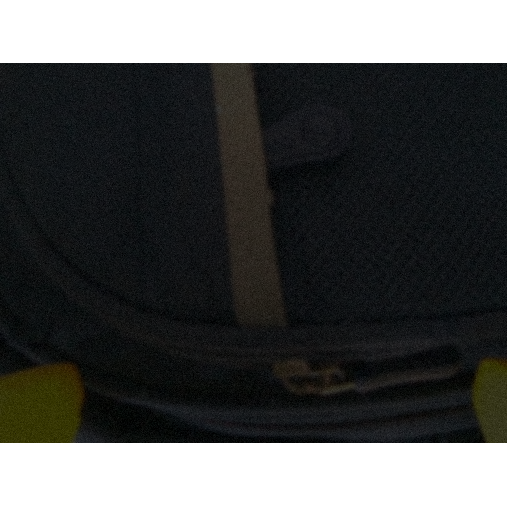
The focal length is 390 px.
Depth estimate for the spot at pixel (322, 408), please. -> Looking through the camera, the spot at pixel (322, 408) is about 10.5 cm away.
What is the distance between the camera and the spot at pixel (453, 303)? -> The range from the camera to the spot at pixel (453, 303) is 9.7 cm.
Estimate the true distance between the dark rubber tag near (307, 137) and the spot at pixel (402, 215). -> Measured in 3D, the distance from the dark rubber tag near (307, 137) to the spot at pixel (402, 215) is 3.4 cm.
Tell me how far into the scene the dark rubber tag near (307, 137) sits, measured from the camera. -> From where the picture was taken, the dark rubber tag near (307, 137) is about 10.8 cm away.
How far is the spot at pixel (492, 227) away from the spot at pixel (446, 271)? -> The Euclidean distance from the spot at pixel (492, 227) to the spot at pixel (446, 271) measures 2.0 cm.
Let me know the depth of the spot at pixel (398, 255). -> The spot at pixel (398, 255) sits 10.3 cm from the camera.
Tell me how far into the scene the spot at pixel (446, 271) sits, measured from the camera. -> The camera's distance to the spot at pixel (446, 271) comes out to 10.1 cm.
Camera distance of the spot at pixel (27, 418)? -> The spot at pixel (27, 418) has a depth from the camera of 7.8 cm.
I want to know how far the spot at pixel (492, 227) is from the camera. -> In camera coordinates, the spot at pixel (492, 227) has a depth of 10.5 cm.
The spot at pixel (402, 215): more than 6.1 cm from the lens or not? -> Yep
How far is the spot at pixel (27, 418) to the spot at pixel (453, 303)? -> Straight-line distance, the spot at pixel (27, 418) to the spot at pixel (453, 303): 9.9 cm.
